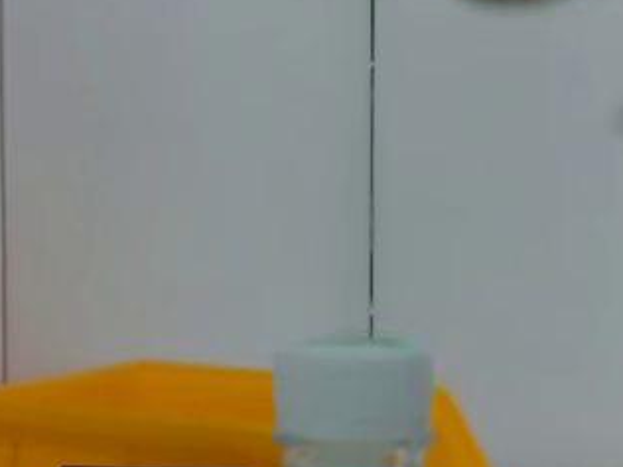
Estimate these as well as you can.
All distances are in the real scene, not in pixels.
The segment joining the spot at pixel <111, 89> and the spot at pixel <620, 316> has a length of 397mm.
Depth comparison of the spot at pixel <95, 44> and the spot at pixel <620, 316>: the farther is the spot at pixel <620, 316>.
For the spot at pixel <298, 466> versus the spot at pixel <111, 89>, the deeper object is the spot at pixel <111, 89>.
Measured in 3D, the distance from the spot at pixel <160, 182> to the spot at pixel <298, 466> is 502mm.
